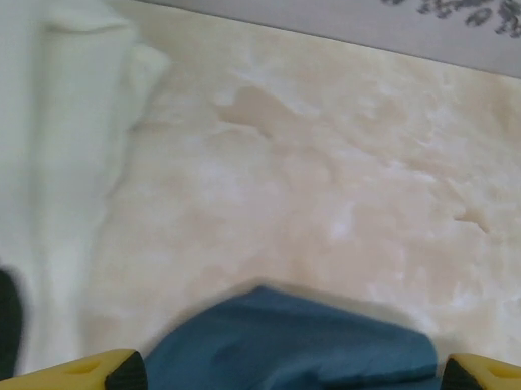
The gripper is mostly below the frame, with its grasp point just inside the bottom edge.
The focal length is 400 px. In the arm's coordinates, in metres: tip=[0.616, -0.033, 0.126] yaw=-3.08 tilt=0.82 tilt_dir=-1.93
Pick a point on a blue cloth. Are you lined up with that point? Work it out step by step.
Blue cloth: pixel (275, 377)
Going straight down, the gripper lands at: (210, 355)
Error right in the picture: about 0.027 m
Error up in the picture: about -0.009 m
Picture right, in the arm's axes = (cos(yaw), sin(yaw)) = (cos(-3.08), sin(-3.08)) = (-0.998, -0.062)
Picture up, in the arm's axes = (-sin(yaw), cos(yaw)) = (0.062, -0.998)
Move = error right * picture right + error up * picture up = 0.027 * (-0.998, -0.062) + (-0.009) * (0.062, -0.998) = (-0.028, 0.007) m
Target = tip + move = (0.616, -0.033) + (-0.028, 0.007) = (0.588, -0.026) m
Distance to move = sqrt((-0.028)^2 + 0.007^2) = 0.029 m
Lined up (within 0.02 m)? 0.029 >= 0.02, so no
